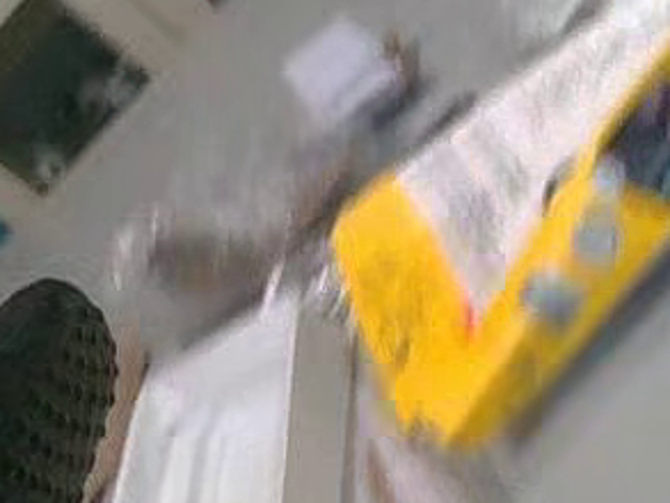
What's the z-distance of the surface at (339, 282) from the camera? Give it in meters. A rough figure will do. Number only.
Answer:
0.38
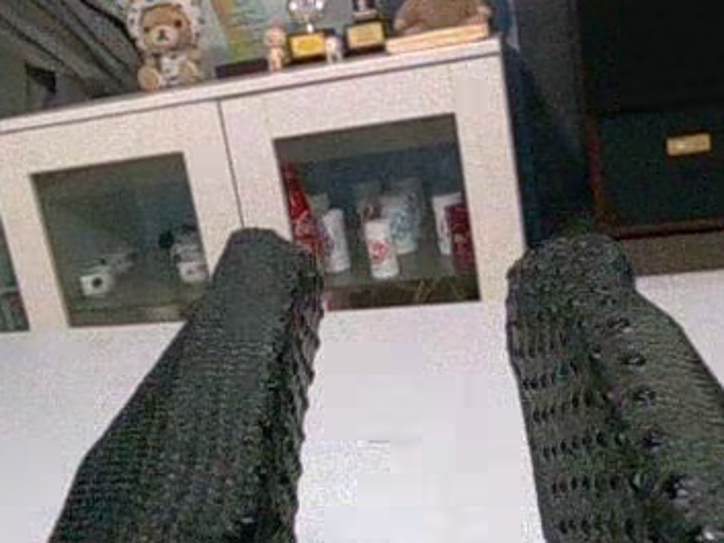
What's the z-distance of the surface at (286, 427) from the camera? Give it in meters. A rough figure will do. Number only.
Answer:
0.07
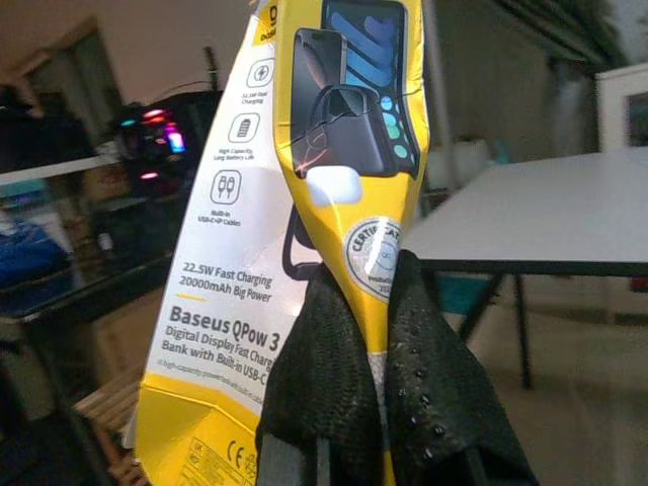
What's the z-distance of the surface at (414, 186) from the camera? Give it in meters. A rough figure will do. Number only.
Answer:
0.08
